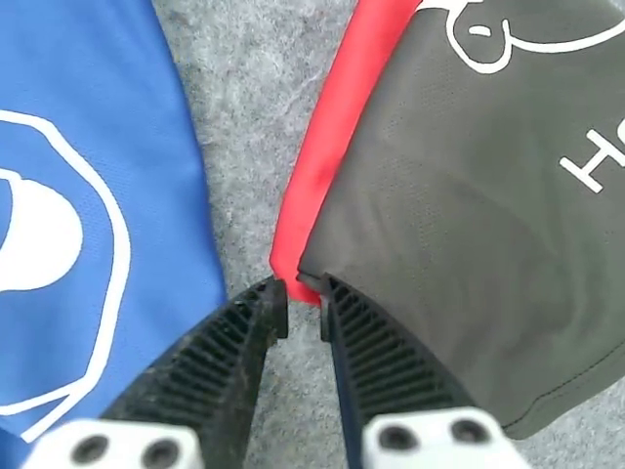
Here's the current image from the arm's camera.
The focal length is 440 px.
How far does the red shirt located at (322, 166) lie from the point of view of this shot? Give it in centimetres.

16.9 centimetres

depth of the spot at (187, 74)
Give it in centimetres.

16.9 centimetres

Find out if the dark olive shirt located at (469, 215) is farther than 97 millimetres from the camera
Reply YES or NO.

YES

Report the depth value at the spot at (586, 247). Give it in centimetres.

17.5 centimetres

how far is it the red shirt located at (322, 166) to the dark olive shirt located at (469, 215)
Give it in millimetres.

57 millimetres

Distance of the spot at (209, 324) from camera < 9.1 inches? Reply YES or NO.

YES

